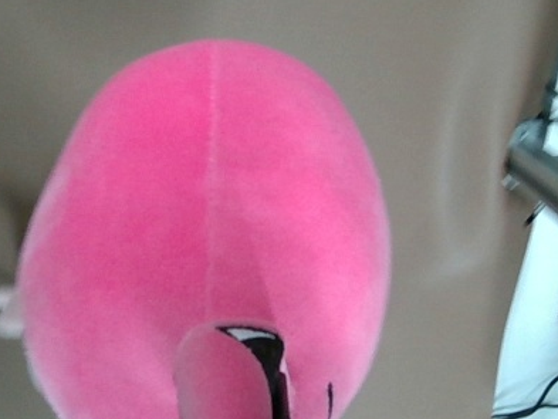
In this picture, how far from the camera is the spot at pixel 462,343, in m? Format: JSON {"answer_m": 0.766}
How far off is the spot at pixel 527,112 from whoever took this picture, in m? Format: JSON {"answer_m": 0.605}
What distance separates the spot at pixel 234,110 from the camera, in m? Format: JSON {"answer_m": 0.183}
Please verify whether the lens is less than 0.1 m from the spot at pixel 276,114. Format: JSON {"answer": false}
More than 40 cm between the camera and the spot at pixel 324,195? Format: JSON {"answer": false}
